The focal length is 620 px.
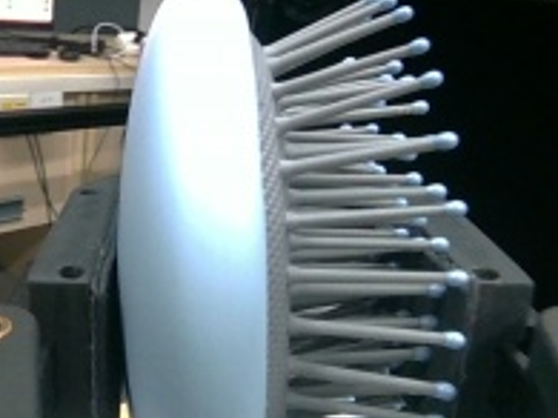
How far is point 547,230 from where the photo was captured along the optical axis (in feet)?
3.866

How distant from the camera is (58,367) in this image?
0.257 ft

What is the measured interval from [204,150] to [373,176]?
0.033 meters

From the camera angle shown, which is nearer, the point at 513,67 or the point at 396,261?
the point at 396,261

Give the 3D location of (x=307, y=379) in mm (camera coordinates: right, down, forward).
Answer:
(3, 23, 86)

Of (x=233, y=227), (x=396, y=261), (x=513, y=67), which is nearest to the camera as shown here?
(x=233, y=227)

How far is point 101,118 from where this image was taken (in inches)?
47.30

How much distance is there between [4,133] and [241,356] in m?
1.085

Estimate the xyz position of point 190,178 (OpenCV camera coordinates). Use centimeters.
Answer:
(-1.1, -0.4, 7.4)

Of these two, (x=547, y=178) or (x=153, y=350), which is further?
(x=547, y=178)

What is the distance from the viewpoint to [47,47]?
62.30 inches

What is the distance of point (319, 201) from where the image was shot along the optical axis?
0.095m

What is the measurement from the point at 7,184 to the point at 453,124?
1.008 m

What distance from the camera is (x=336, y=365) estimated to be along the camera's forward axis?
0.288 feet

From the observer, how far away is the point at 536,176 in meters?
1.170

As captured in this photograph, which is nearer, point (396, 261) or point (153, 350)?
point (153, 350)

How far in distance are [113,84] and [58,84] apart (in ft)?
0.501

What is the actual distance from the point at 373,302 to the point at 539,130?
1152mm

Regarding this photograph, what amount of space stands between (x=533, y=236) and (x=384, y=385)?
3.914ft

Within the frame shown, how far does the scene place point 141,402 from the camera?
0.254 feet

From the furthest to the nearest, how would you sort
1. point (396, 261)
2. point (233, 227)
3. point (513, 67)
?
point (513, 67), point (396, 261), point (233, 227)

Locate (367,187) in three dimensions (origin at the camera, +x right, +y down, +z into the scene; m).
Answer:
(0.013, -0.003, 0.097)

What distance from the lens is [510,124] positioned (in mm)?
1182
